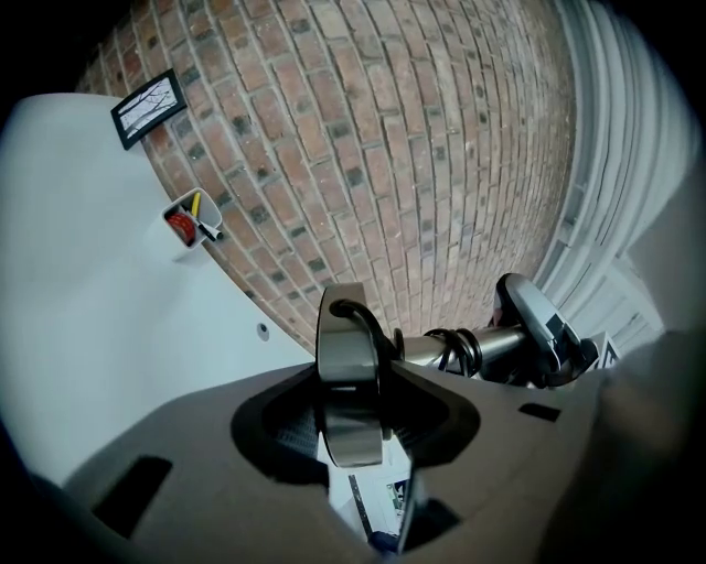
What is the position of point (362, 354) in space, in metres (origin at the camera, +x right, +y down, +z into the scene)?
(0.005, 0.040, 0.088)

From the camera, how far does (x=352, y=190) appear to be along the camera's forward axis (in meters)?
0.36

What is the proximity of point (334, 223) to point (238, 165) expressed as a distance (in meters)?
0.25

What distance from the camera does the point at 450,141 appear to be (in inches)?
12.46

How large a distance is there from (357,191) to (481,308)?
3.821ft

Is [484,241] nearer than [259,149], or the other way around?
[259,149]

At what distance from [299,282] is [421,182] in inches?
17.35

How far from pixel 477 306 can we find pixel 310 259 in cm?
108.2

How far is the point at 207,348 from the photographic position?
251 mm

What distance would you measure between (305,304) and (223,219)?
0.35 metres

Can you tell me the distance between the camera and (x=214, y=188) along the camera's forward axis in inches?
10.62

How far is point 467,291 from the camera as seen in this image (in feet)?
2.56

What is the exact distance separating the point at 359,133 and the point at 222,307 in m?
0.49

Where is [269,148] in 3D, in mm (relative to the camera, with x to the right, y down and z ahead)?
(-166, -265, 258)

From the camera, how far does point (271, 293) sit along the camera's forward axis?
48.4cm

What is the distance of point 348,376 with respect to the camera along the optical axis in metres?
0.08

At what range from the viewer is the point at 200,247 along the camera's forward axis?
31.4cm

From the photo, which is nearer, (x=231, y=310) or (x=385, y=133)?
(x=385, y=133)

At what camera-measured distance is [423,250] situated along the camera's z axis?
0.53m

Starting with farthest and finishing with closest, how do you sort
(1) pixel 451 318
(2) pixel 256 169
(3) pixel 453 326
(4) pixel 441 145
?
(3) pixel 453 326
(1) pixel 451 318
(4) pixel 441 145
(2) pixel 256 169

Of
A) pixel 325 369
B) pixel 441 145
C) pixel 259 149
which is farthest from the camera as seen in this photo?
pixel 441 145

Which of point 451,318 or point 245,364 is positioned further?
point 451,318

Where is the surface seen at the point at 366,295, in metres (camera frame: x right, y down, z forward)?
(0.048, 0.052, 0.595)
